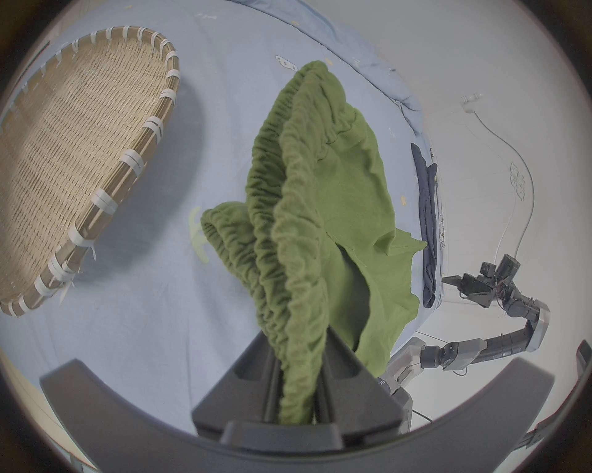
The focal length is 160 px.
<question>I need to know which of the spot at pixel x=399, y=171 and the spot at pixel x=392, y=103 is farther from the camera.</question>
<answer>The spot at pixel x=392, y=103</answer>
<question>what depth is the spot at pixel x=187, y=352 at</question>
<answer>About 12.3 centimeters</answer>
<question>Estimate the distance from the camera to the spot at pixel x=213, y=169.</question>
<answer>About 15.1 centimeters</answer>
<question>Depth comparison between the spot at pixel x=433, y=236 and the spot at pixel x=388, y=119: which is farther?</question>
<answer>The spot at pixel x=433, y=236</answer>
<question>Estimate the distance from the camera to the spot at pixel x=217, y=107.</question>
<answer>About 15.0 centimeters</answer>
